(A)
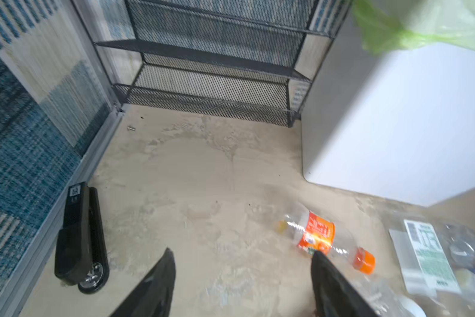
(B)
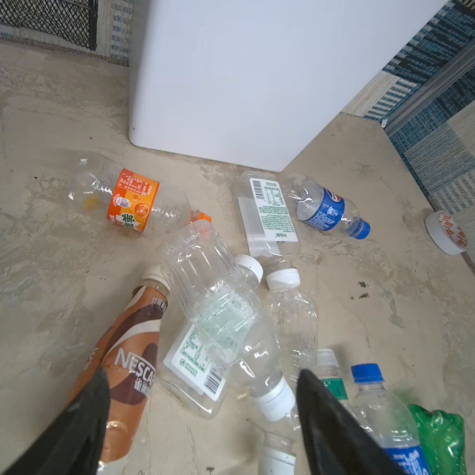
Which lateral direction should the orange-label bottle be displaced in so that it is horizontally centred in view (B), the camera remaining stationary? Right.
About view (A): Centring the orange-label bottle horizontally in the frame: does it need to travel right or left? Left.
